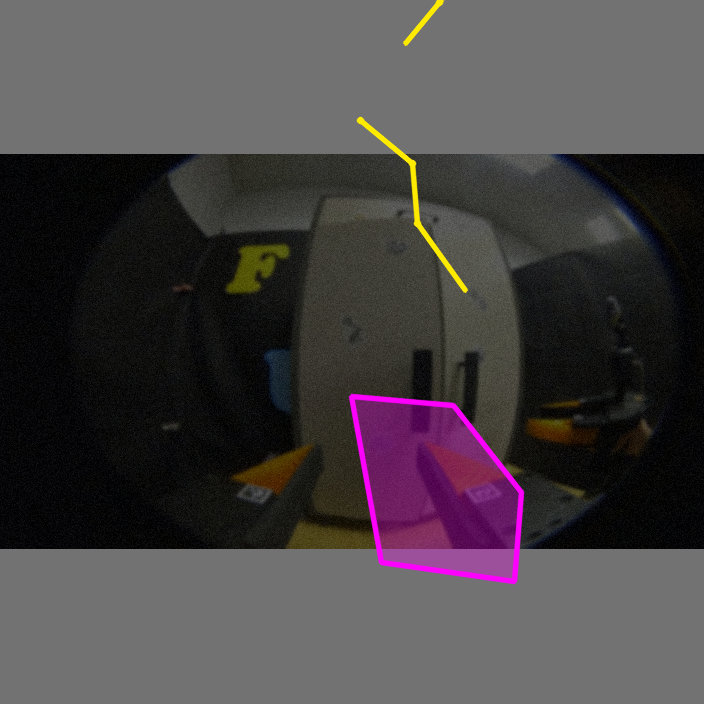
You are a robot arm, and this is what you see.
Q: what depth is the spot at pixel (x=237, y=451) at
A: 71 cm
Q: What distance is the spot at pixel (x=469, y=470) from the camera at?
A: 8 cm
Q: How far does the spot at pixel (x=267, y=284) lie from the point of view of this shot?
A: 78 cm
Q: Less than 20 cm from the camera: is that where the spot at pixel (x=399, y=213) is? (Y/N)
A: N
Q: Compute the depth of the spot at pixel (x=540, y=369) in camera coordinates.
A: 80 cm
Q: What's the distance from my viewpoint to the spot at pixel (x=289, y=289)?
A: 79 cm
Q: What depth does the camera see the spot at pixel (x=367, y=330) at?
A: 34 cm
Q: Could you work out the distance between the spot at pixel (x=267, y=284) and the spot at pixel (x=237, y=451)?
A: 85 cm
